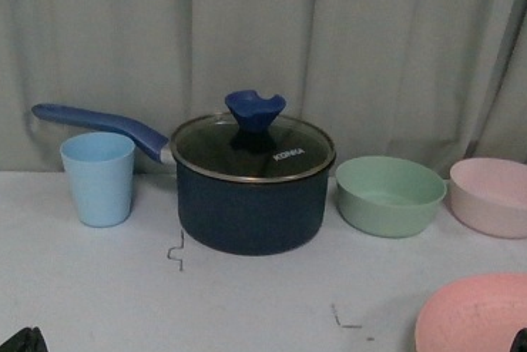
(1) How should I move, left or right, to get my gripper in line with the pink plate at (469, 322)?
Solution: right
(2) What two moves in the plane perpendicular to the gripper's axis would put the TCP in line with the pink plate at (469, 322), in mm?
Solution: 203 right / 244 down
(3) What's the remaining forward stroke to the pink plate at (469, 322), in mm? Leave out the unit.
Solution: 284
